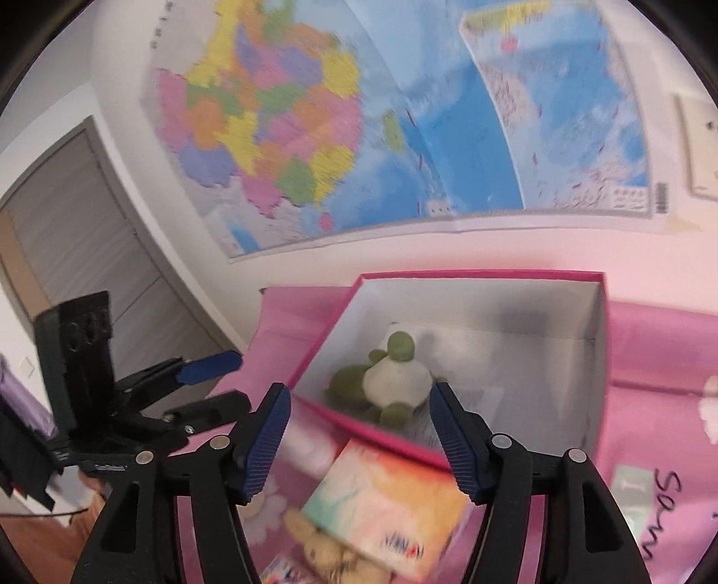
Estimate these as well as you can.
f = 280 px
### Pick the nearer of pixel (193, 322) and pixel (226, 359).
pixel (226, 359)

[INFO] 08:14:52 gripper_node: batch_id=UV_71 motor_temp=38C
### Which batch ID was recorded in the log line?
UV_71

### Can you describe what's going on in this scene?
A robot gripper reaches over a surface with a pink covering, where an open pink-edged box holds a green and white stuffed toy. A colorful printed item and a tan plush toy lie in front of the box, and another gripper is visible on the left. A large colorful map hangs on the wall behind, with a grey door off to the left.

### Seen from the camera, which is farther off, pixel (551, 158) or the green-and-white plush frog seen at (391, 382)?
green-and-white plush frog seen at (391, 382)

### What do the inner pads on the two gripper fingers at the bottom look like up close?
They are dark blue with fine ridges running across them.

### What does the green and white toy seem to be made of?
It seems to be made of soft, plush fabric.

